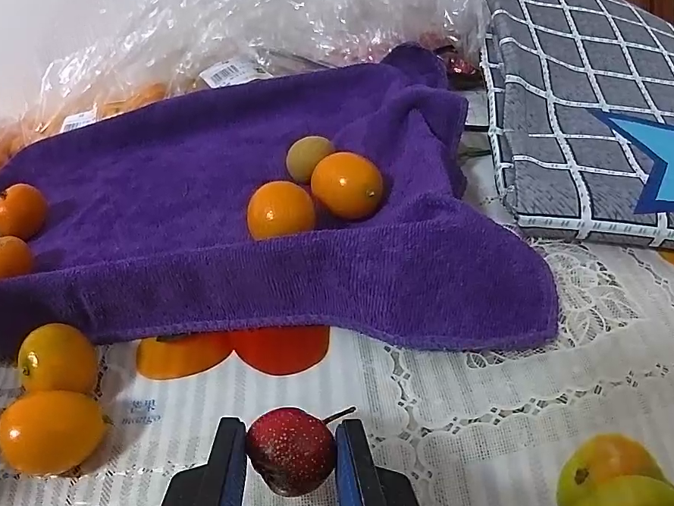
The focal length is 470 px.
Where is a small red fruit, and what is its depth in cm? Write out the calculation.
Position in the image: (289, 451)
Endpoints: (267, 412), (318, 488)
Span in the image = √((318 − 267)² + (488 − 412)²) = 92 px
Physical span ≈ 2.4 cm
Distance = focal length × physical span / span in the image = 470 × 2.4 / 92 = 12.3 cm
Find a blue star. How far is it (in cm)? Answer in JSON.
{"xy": [661, 132], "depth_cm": 19.9}
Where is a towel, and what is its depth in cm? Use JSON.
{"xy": [206, 223], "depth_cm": 24.7}
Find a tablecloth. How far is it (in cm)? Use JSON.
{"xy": [509, 405], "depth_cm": 13.9}
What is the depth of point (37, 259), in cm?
26.7
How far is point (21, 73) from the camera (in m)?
0.437
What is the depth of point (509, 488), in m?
0.120
